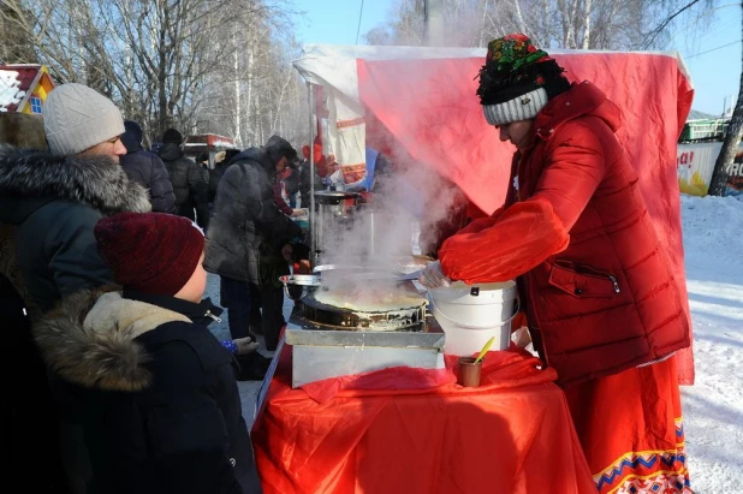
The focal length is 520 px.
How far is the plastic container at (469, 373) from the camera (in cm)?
187.4
